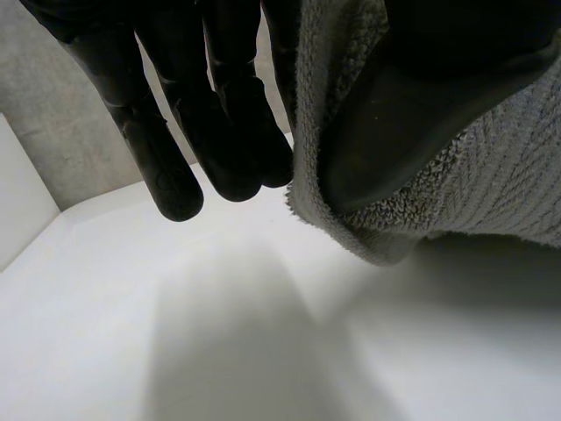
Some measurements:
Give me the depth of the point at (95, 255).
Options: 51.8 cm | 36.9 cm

36.9 cm

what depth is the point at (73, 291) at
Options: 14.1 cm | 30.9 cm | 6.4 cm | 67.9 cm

30.9 cm

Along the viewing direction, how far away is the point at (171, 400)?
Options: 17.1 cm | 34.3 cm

17.1 cm

